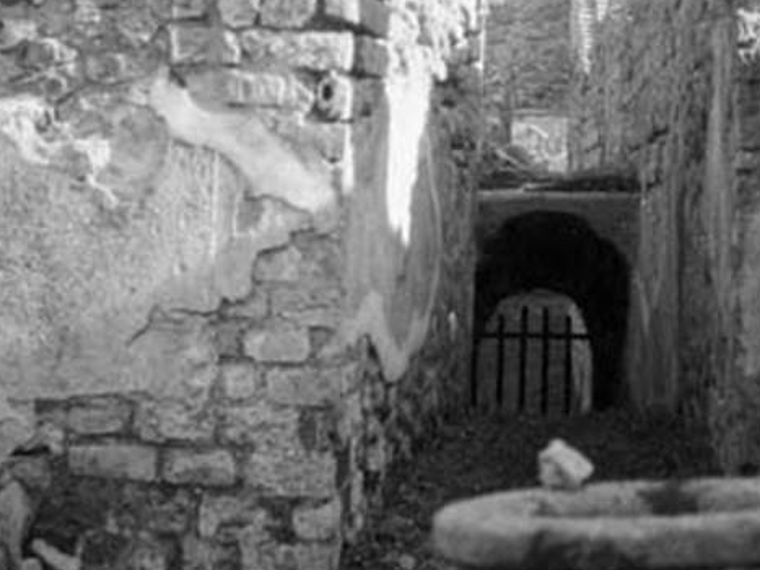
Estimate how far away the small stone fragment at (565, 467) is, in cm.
278.3
